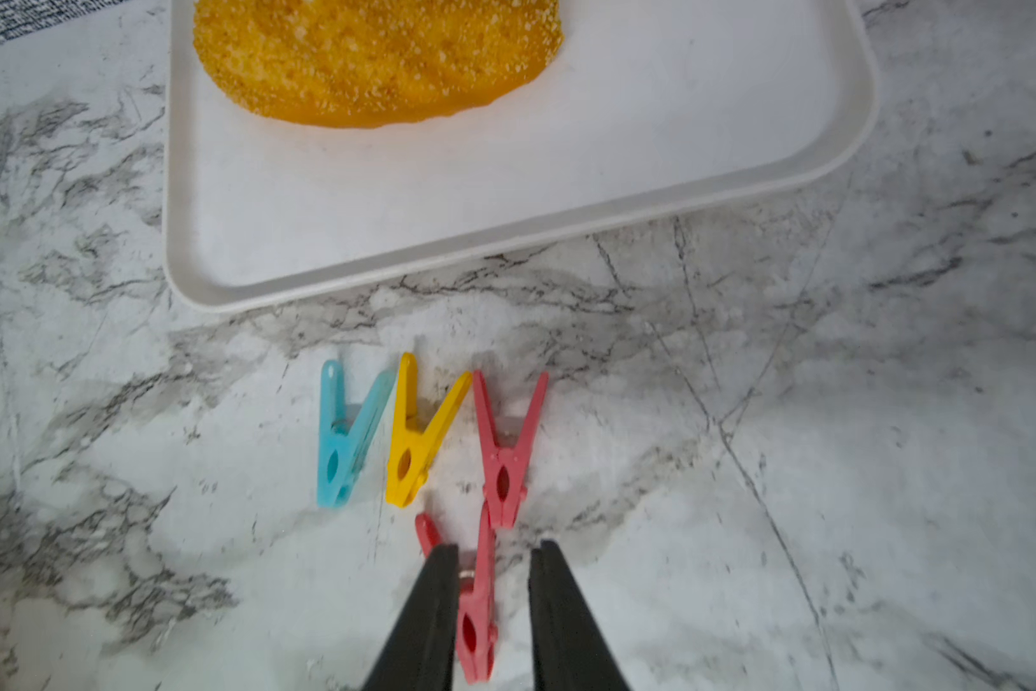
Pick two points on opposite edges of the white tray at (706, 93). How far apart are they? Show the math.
Physical span: about 30.7 cm
Edges: (168, 134), (866, 134)
Span in pixels = 866 - 168 = 698 px
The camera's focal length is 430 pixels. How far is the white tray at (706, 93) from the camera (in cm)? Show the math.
Distance = focal length * physical span / span in pixels = 430 * 30.7 / 698 = 18.9 cm
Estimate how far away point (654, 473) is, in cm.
15.9
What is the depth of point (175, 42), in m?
0.23
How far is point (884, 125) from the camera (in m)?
0.16
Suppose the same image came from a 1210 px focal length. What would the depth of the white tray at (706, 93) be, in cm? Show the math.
Distance = focal length * physical span / span in pixels = 1210 * 30.7 / 698 = 53.2 cm
